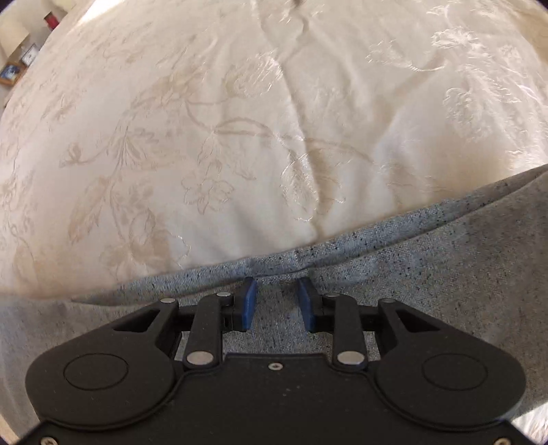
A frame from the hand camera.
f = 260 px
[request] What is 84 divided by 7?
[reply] 12
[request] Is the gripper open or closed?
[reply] Open
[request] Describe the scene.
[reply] A large piece of dark grey fabric, likely a garment, lies across a cream cover with a stitched floral pattern. A black two-fingered gripper reaches in from the bottom edge. A few small, blurry objects are visible in the top left corner.
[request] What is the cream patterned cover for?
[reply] It is normally used to cover and protect the surface beneath it, such as a bed.
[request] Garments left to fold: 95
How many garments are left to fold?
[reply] 95 garments
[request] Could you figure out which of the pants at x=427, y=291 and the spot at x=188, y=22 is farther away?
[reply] The spot at x=188, y=22.
